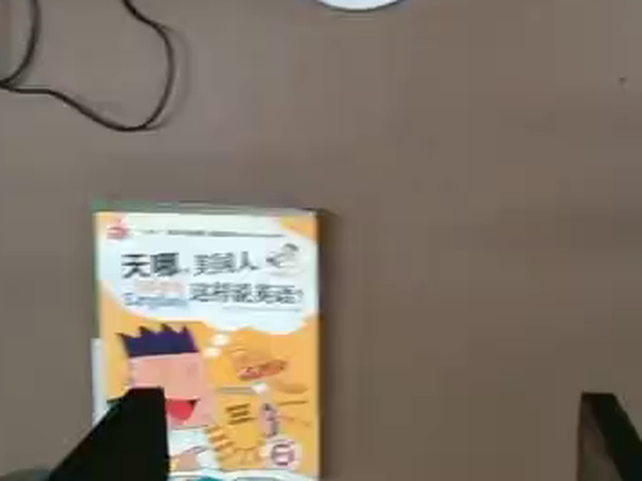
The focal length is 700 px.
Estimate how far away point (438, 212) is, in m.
0.578
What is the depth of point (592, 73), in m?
0.561
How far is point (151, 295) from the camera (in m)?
0.566
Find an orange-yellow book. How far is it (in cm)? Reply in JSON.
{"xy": [207, 348], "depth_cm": 57.1}
